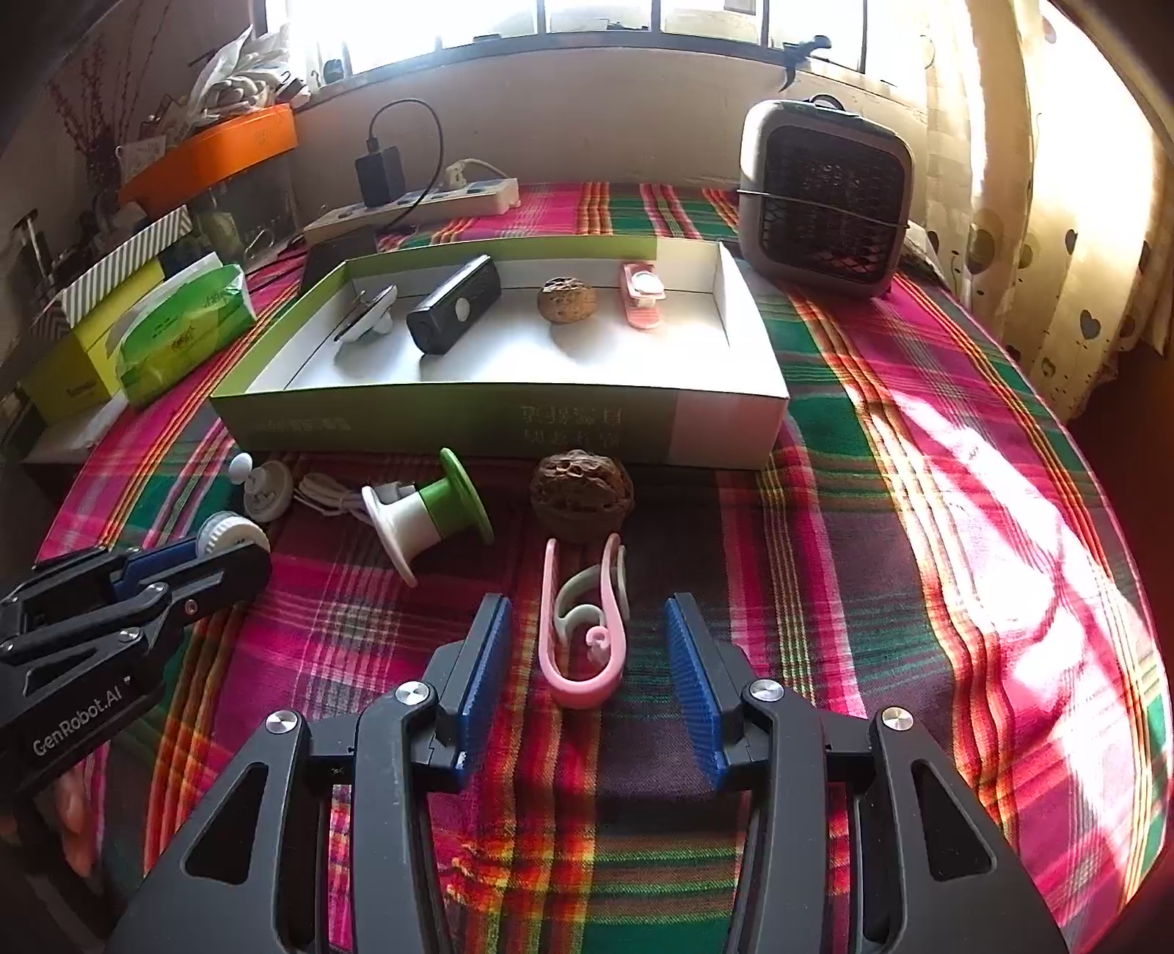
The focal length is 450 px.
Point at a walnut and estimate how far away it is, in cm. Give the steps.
Pixel: (580, 494)
Edge pixels: (530, 496), (633, 496)
Size in the image = 633 − 530 = 103 px
True size ≈ 3.0 cm
Depth = focal length × true size / size in the image = 450 × 3.0 / 103 = 13.1 cm
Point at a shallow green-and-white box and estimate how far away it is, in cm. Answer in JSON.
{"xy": [695, 392], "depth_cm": 13.4}
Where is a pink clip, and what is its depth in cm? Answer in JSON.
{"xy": [556, 621], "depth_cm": 11.6}
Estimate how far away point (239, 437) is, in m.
0.168
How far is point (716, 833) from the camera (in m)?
0.086
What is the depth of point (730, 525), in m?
0.145
